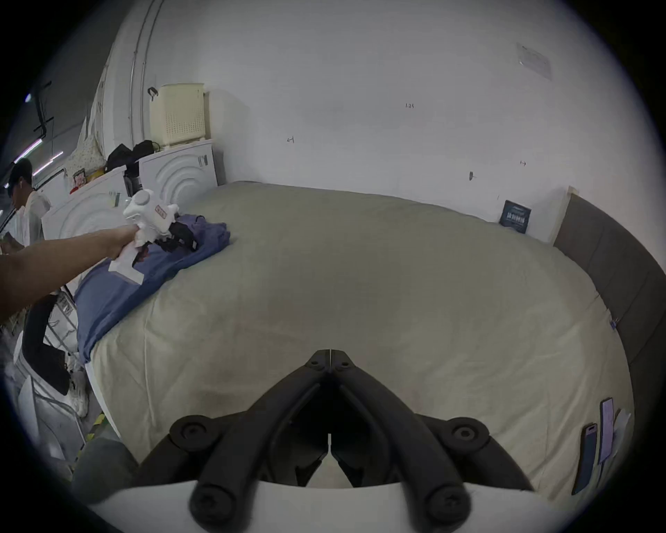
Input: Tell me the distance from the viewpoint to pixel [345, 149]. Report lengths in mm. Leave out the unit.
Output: 895
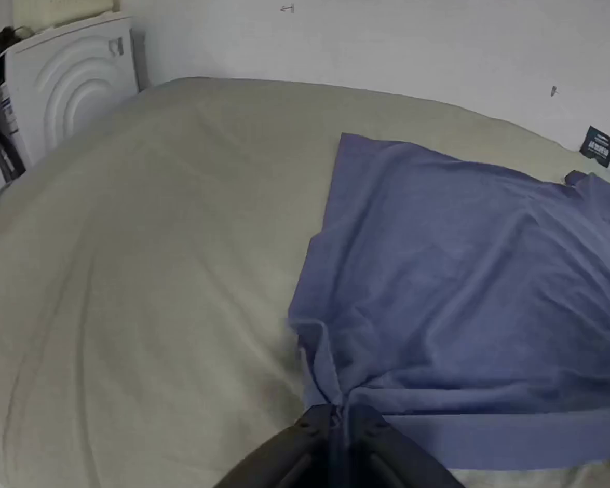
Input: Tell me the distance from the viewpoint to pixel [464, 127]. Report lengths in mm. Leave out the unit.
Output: 645
